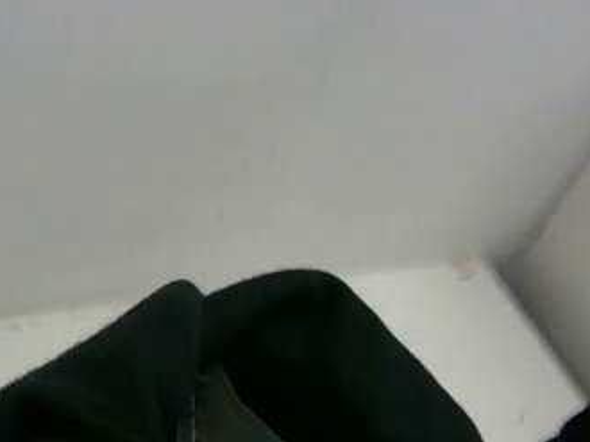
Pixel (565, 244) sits 1043 mm from the camera.
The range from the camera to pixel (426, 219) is 948 mm.
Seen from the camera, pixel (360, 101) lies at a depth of 733 mm.
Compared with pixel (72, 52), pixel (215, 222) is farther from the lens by 225 mm.
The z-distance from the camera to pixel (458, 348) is 854 mm.
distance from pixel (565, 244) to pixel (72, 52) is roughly 760 mm
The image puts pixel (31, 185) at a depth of 636 mm.
